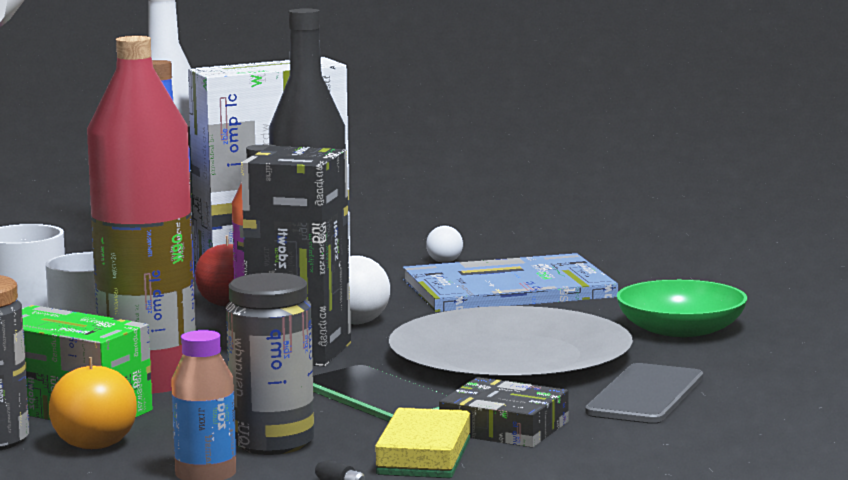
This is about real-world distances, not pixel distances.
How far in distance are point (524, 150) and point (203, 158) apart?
754mm

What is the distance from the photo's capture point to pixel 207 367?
1.741 meters

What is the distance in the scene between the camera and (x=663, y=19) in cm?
417.8

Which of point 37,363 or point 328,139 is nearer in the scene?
point 37,363

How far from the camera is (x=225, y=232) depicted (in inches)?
92.72

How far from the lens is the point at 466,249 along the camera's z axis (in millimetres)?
2477

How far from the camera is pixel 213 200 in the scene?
2342mm

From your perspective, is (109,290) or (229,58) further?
(229,58)

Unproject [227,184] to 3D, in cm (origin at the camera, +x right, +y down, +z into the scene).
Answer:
(-20.7, -5.8, 234.4)

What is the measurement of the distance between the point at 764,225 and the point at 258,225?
0.761 meters

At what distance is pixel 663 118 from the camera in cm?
321.7

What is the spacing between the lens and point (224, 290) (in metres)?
2.229

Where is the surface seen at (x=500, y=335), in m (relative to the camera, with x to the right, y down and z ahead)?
(0.073, 0.091, 2.131)

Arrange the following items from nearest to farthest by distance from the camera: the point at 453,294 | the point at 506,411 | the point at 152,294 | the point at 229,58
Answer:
the point at 506,411 < the point at 152,294 < the point at 453,294 < the point at 229,58

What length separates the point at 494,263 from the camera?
2359 millimetres

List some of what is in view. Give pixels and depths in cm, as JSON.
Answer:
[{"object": "ball", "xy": [444, 244], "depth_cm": 239.8}, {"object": "phone", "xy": [374, 391], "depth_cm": 195.2}]

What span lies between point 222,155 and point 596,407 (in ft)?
1.997

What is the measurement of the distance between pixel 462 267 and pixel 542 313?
0.202m
